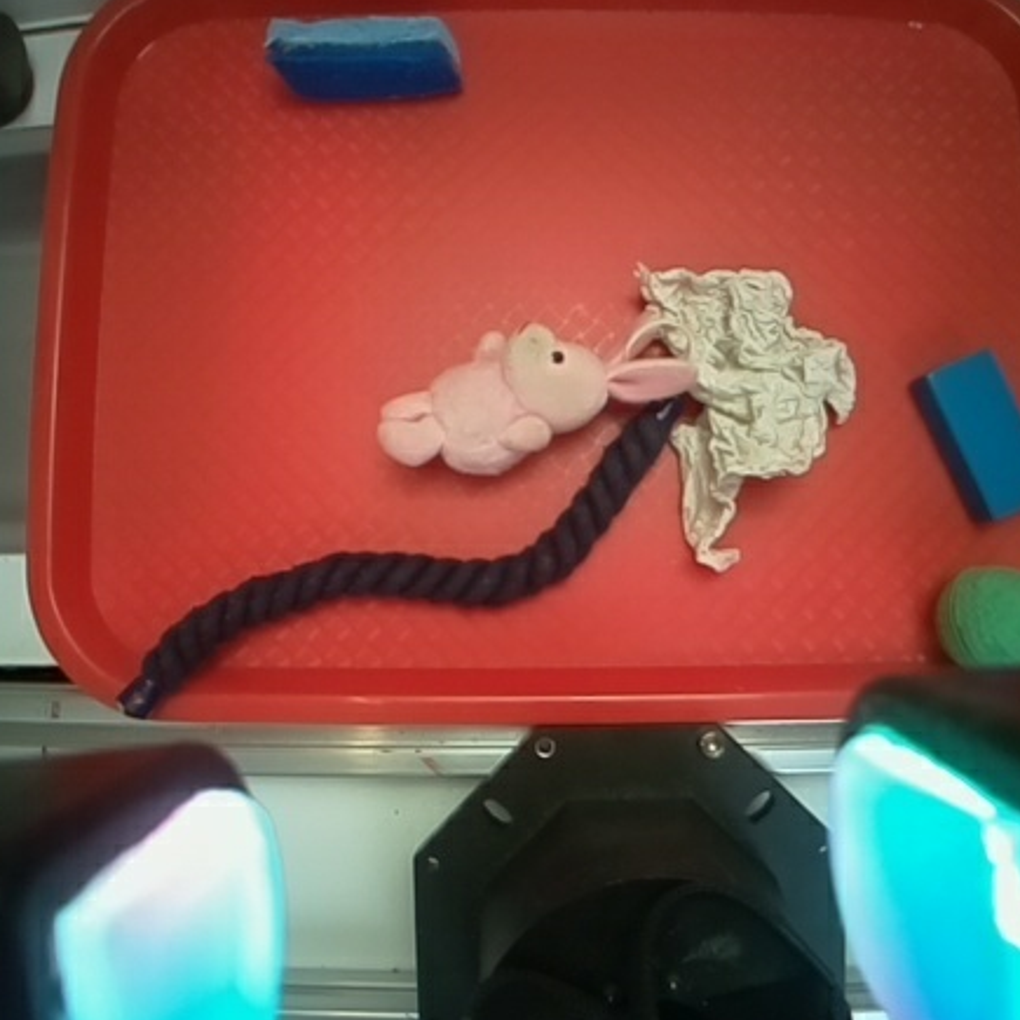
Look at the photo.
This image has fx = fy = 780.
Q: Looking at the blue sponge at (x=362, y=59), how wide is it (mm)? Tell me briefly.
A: About 30 mm across.
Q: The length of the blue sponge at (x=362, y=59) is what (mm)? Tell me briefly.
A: 70 mm, roughly.
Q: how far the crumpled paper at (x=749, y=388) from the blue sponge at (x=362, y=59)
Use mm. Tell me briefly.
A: Estimated: 188 mm.
